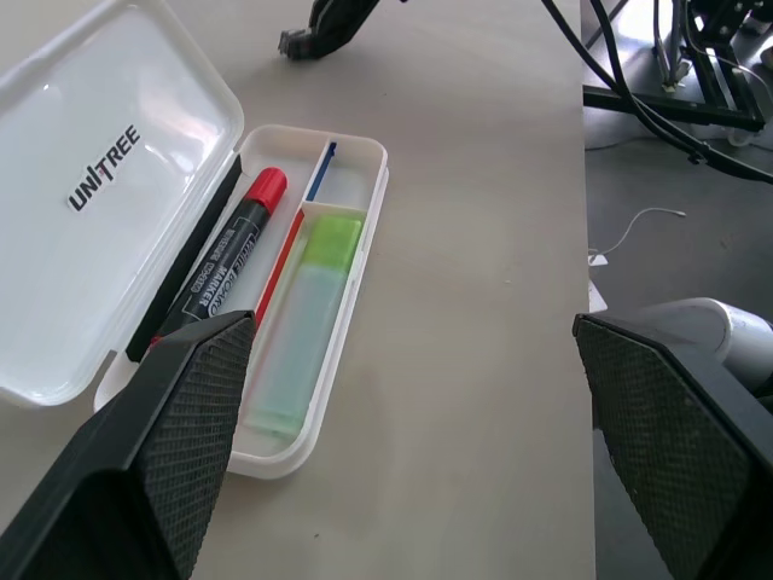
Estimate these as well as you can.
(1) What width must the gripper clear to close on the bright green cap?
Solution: About 26mm, judging by the image.
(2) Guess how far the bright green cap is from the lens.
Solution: Approximately 252mm.
